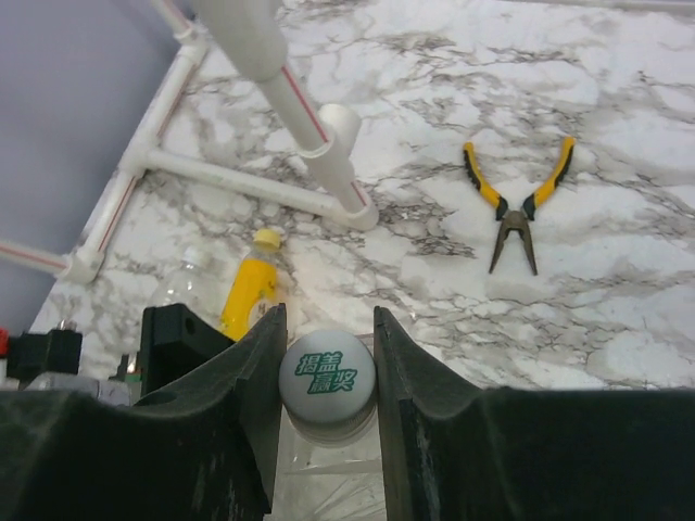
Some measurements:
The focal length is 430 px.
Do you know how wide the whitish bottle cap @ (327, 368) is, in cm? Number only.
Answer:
2.8
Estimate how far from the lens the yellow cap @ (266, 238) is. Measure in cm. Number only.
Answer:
49.2
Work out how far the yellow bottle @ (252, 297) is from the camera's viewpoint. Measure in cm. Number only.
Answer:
44.6
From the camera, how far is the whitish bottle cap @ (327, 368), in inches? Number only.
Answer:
4.9
